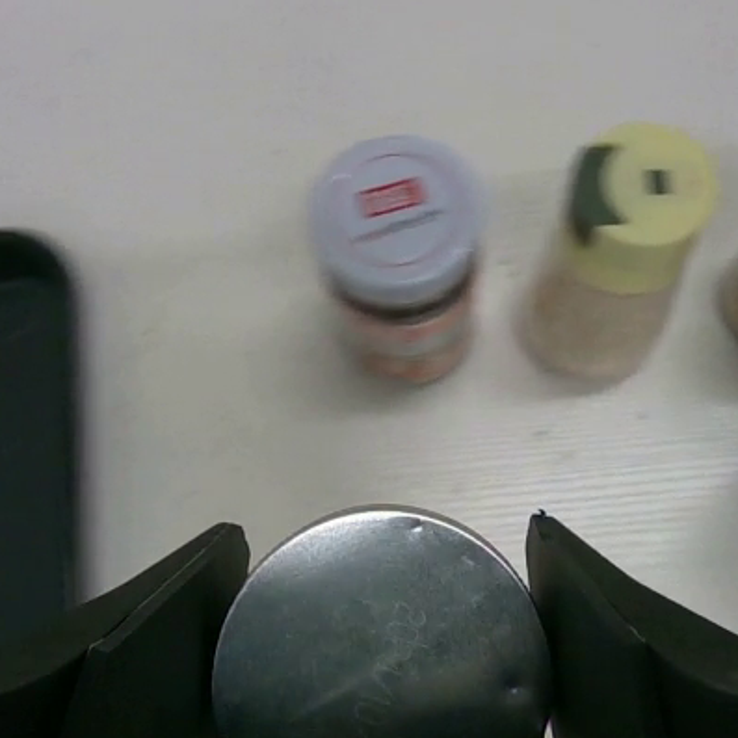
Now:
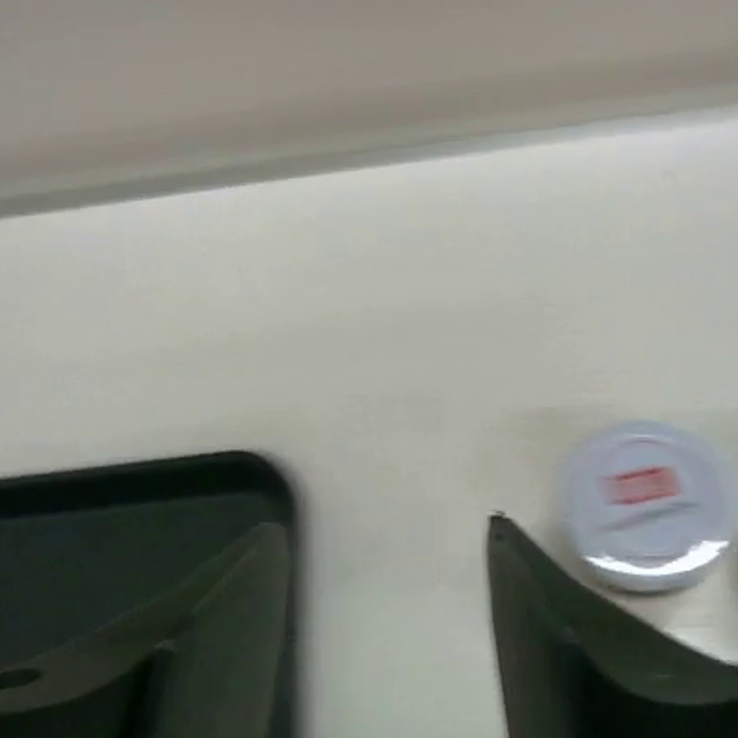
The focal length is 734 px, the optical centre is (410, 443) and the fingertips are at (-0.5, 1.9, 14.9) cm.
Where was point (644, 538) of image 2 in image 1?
[392, 248]
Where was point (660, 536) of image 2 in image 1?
[408, 245]
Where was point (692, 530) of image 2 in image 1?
[438, 237]
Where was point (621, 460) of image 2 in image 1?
[373, 174]
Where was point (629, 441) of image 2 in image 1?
[381, 156]
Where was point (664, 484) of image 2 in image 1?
[413, 194]
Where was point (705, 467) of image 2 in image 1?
[453, 176]
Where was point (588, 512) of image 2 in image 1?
[337, 226]
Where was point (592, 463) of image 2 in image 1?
[345, 180]
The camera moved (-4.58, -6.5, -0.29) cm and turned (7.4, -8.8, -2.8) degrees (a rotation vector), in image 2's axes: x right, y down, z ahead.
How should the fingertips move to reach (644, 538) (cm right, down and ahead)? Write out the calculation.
In image 1: (392, 248)
Lens distortion: small
Corrected for the turn = (392, 248) rotated by (-7.4, 8.8, 2.8) degrees = (512, 348)
Parallax in y = 348 − 538 = -190 px
Pixels from centre = 348 − 443 = -95 px
Depth = (focal length × move down − pixels from centre × move ahead) / parallax = (734 × (-6.5) − (-95) × (-0.29)) / (-190) = (-4771 − 27.55) / (-190) = -4798.55 / (-190) = 25.3 cm
Right of the camera = (x − centre x) × depth / focal length = (644 − 410) × 25.3 / 734 = 8.1 cm
Down from the camera = (y − centre y) × depth / focal length = (538 − 443) × 25.3 / 734 = 3.3 cm
Offset = (right, down, depth) − fingertips = (8.1, 3.3, 25.3) − (-0.5, 1.9, 14.9) = (8.6, 1.4, 10.4) cm
Would the fingertips close on that exact spot? no
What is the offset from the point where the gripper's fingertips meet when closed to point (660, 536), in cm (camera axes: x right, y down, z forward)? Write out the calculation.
In image 1: (408, 245)
Lens distortion: small
Corrected for the turn = (408, 245) rotated by (-7.4, 8.8, 2.8) degrees = (528, 345)
Parallax in y = 345 − 536 = -191 px
Pixels from centre = 345 − 443 = -98 px
Depth = (focal length × move down − pixels from centre × move ahead) / parallax = (734 × (-6.5) − (-98) × (-0.29)) / (-191) = (-4771 − 28.42) / (-191) = -4799.42 / (-191) = 25.1 cm
Right of the camera = (x − centre x) × depth / focal length = (660 − 410) × 25.1 / 734 = 8.5 cm
Down from the camera = (y − centre y) × depth / focal length = (536 − 443) × 25.1 / 734 = 3.2 cm
Offset = (right, down, depth) − fingertips = (8.5, 3.2, 25.1) − (-0.5, 1.9, 14.9) = (9.0, 1.3, 10.2) cm
Would the fingertips close on that exact spot? no
